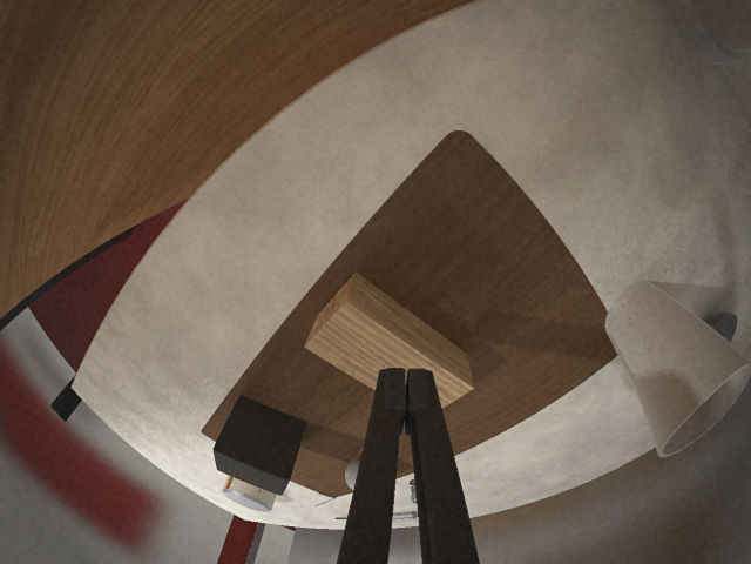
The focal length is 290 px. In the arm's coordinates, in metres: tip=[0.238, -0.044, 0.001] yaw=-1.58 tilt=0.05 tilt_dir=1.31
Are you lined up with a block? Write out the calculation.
Block: pixel (385, 341)
Going straight down, the gripper lands at: (405, 346)
Error right in the image ≈ -0.011 m
Error up in the image ≈ 0.003 m
Image right, in the arm's axes = (cos(yaw), sin(yaw)) = (cos(-1.58), sin(-1.58)) = (-0.009, -1.000)
Image up, in the arm's axes = (-sin(yaw), cos(yaw)) = (1.000, -0.009)
Move = error right × image right + error up × image up = -0.011 × (-0.009, -1.000) + 0.003 × (1.000, -0.009) = (0.003, 0.011) m
Goal = tip + move = (0.238, -0.044) + (0.003, 0.011) = (0.241, -0.033) m
Distance to move = √(0.003² + 0.011²) = 0.011 m
Lined up (within 0.02 m)? 0.011 < 0.02, so yes
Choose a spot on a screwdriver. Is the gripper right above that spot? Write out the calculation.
Screwdriver: pixel (400, 516)
Going straight down, the gripper lands at: (405, 346)
Error right in the image ≈ 0.025 m
Error up in the image ≈ -0.383 m
Image right, in the arm's axes = (cos(yaw), sin(yaw)) = (cos(-1.58), sin(-1.58)) = (-0.009, -1.000)
Image up, in the arm's axes = (-sin(yaw), cos(yaw)) = (1.000, -0.009)
Move = error right × image right + error up × image up = 0.025 × (-0.009, -1.000) + (-0.383) × (1.000, -0.009) = (-0.383, -0.022) m
Goal = tip + move = (0.238, -0.044) + (-0.383, -0.022) = (-0.145, -0.066) m
Distance to move = √((-0.383)² + (-0.022)²) = 0.384 m
Lined up (within 0.02 m)? 0.384 ≥ 0.02, so no
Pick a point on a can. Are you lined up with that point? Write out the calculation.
Can: pixel (248, 495)
Going straight down, the gripper lands at: (405, 346)
Error right in the image ≈ -0.200 m
Error up in the image ≈ -0.334 m
Image right, in the arm's axes = (cos(yaw), sin(yaw)) = (cos(-1.58), sin(-1.58)) = (-0.009, -1.000)
Image up, in the arm's axes = (-sin(yaw), cos(yaw)) = (1.000, -0.009)
Move = error right × image right + error up × image up = -0.200 × (-0.009, -1.000) + (-0.334) × (1.000, -0.009) = (-0.332, 0.203) m
Goal = tip + move = (0.238, -0.044) + (-0.332, 0.203) = (-0.094, 0.159) m
Distance to move = √((-0.332)² + 0.203²) = 0.389 m
Lined up (within 0.02 m)? 0.389 ≥ 0.02, so no
